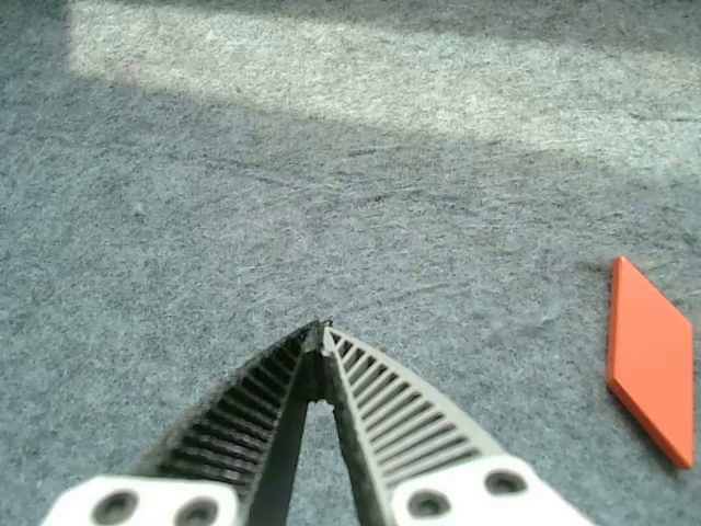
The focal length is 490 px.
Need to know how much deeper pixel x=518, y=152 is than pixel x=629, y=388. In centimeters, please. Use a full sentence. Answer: The camera's distance to pixel x=518, y=152 is greater than its distance to pixel x=629, y=388 by 5.3 cm.
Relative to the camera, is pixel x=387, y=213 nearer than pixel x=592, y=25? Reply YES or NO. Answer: YES.
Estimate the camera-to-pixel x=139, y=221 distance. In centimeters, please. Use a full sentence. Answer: From where the picture was taken, pixel x=139, y=221 is about 22.3 cm away.
